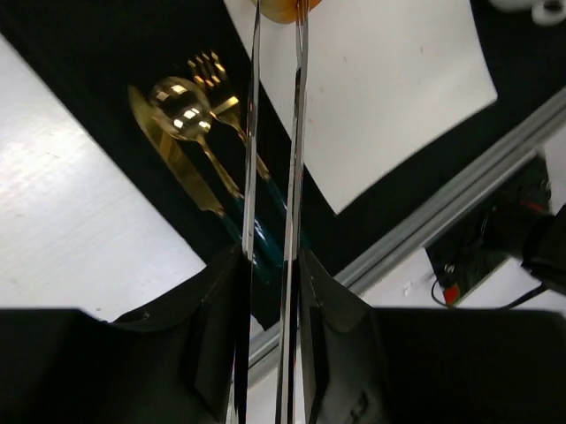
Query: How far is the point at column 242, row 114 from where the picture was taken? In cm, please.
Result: Approximately 27.6 centimetres.
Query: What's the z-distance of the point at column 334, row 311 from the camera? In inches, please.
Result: I'd say 3.1 inches.
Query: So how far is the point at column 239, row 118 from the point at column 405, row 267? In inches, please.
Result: roughly 10.0 inches
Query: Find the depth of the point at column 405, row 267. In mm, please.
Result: 400 millimetres or so.
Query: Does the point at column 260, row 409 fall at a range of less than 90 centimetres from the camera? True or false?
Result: True
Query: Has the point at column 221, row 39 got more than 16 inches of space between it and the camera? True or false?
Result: False
